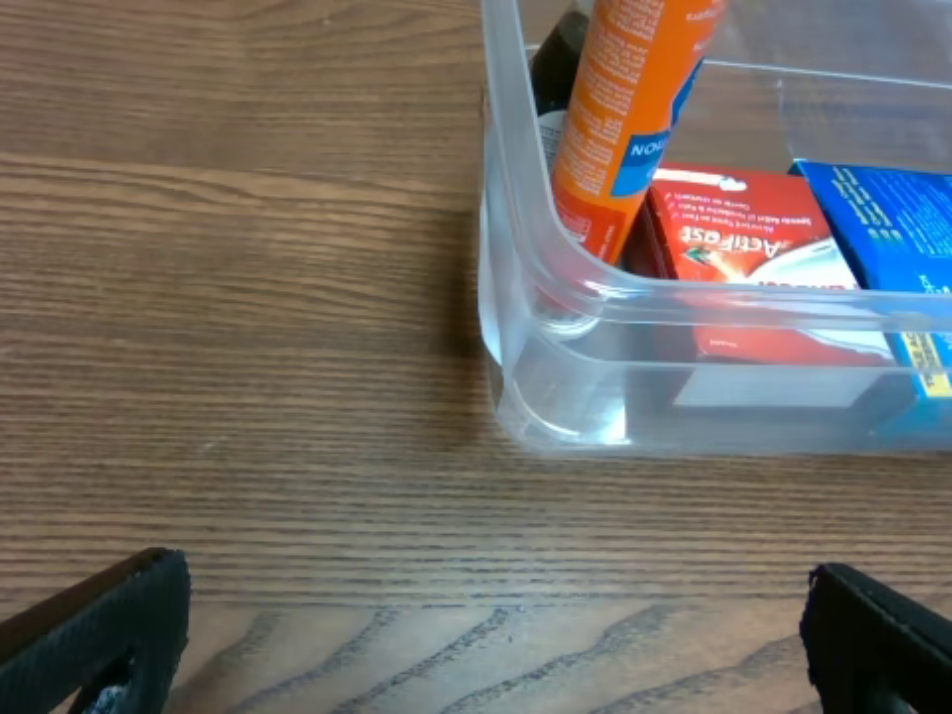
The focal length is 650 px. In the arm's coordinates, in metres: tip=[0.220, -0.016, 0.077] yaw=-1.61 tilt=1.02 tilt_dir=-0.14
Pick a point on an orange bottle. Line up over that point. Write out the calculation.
Orange bottle: pixel (623, 110)
Where the gripper would land: (433, 662)
Offset right in the image: about 0.032 m
Offset up in the image: about 0.117 m
Image right, in the arm's axes = (cos(yaw), sin(yaw)) = (cos(-1.61), sin(-1.61)) = (-0.039, -0.999)
Image up, in the arm's axes = (-sin(yaw), cos(yaw)) = (0.999, -0.039)
Move = offset right * image right + offset up * image up = 0.032 * (-0.039, -0.999) + 0.117 * (0.999, -0.039) = (0.116, -0.037) m
Target = tip + move = (0.220, -0.016) + (0.116, -0.037) = (0.336, -0.053) m
Length of the move = sqrt(0.116^2 + (-0.037)^2) = 0.122 m
Already lined up (within 0.02 m)? 0.122 >= 0.02, so no
